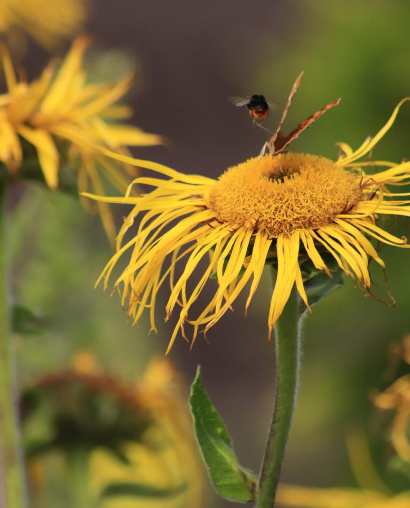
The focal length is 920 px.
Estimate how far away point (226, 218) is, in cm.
24.1
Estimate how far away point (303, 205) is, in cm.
23.9
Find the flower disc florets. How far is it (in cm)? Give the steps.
Pixel: (284, 193)
Edge pixels: (207, 199), (360, 188)
Apparent size = √((360 − 207)² + (199 − 188)²) = 153 px
Physical size ≈ 4.0 cm
Depth = focal length × physical size ÷ apparent size = 920 × 4.0 ÷ 153 = 24.1 cm
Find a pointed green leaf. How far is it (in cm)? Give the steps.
Pixel: (219, 448)
Edge pixels: (199, 365), (241, 500)
Apparent size = √((241 − 199)² + (500 − 365)²) = 141 px
Physical size ≈ 3.7 cm
Depth = focal length × physical size ÷ apparent size = 920 × 3.7 ÷ 141 = 24.1 cm
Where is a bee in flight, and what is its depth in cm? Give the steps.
Pixel: (254, 106)
Edge pixels: (233, 97), (269, 113)
Apparent size = √((269 − 233)² + (113 − 97)²) = 39 px
Physical size ≈ 1.1 cm
Depth = focal length × physical size ÷ apparent size = 920 × 1.1 ÷ 39 = 25.9 cm
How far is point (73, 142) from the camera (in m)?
0.352
